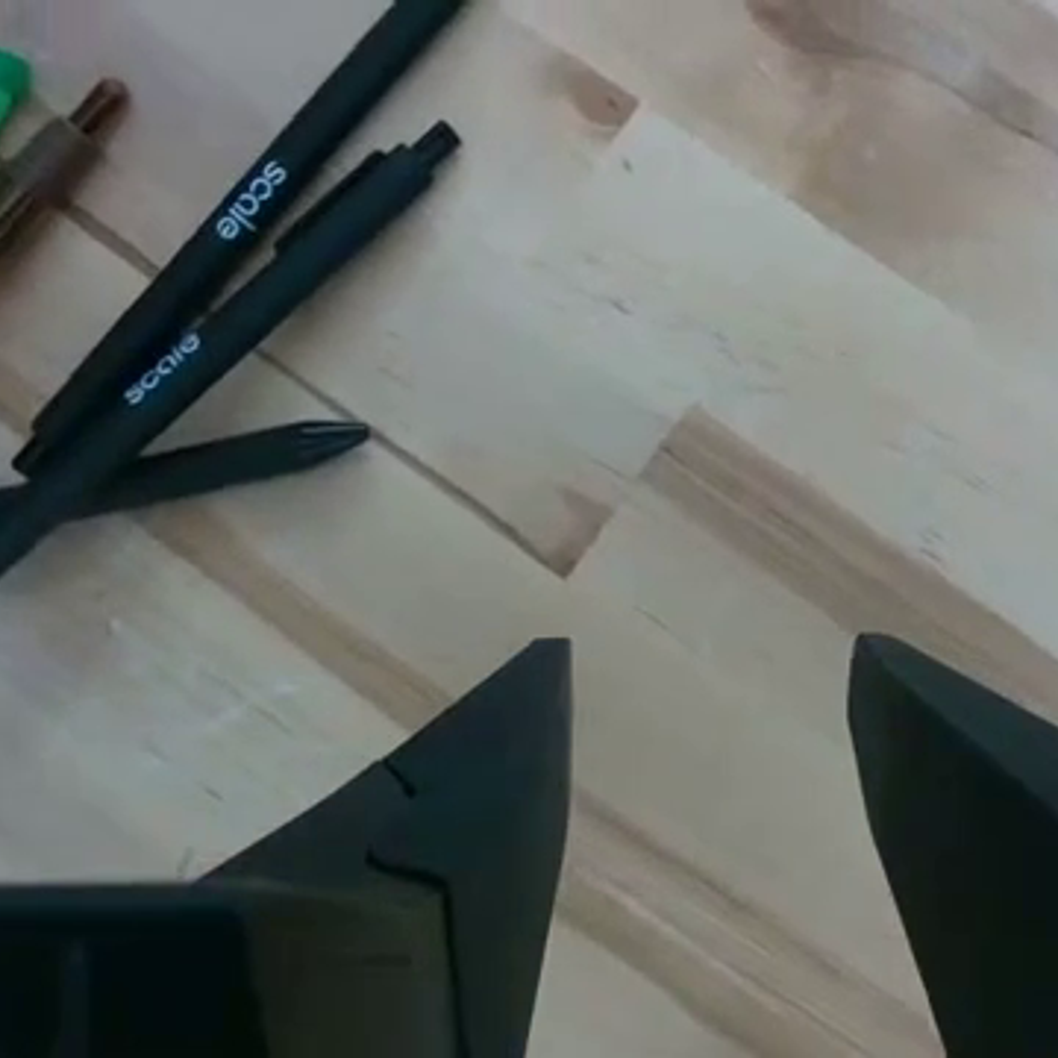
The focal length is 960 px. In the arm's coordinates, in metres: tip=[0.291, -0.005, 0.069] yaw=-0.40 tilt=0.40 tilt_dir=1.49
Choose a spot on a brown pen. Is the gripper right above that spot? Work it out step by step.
Brown pen: pixel (30, 180)
Going straight down, the gripper lands at: (750, 629)
Gap right in the image ≈ -0.147 m
Gap up in the image ≈ 0.092 m
Image right, in the arm's axes = (cos(yaw), sin(yaw)) = (cos(-0.40), sin(-0.40)) = (0.921, -0.389)
Image up, in the arm's axes = (-sin(yaw), cos(yaw)) = (0.389, 0.921)
Move = gap right × image right + gap up × image up = -0.147 × (0.921, -0.389) + 0.092 × (0.389, 0.921) = (-0.100, 0.142) m
New position = tip + move = (0.291, -0.005) + (-0.100, 0.142) = (0.191, 0.137) m
Distance to move = √((-0.100)² + 0.142²) = 0.174 m
Lined up (within 0.02 m)? 0.174 ≥ 0.02, so no
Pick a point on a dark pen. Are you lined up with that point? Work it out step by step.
Dark pen: pixel (336, 233)
Going straight down, the gripper lands at: (750, 629)
Gap right in the image ≈ -0.081 m
Gap up in the image ≈ 0.079 m
Image right, in the arm's axes = (cos(yaw), sin(yaw)) = (cos(-0.40), sin(-0.40)) = (0.921, -0.389)
Image up, in the arm's axes = (-sin(yaw), cos(yaw)) = (0.389, 0.921)
Move = gap right × image right + gap up × image up = -0.081 × (0.921, -0.389) + 0.079 × (0.389, 0.921) = (-0.044, 0.104) m
New position = tip + move = (0.291, -0.005) + (-0.044, 0.104) = (0.247, 0.099) m
Distance to move = √((-0.044)² + 0.104²) = 0.113 m
Lined up (within 0.02 m)? 0.113 ≥ 0.02, so no
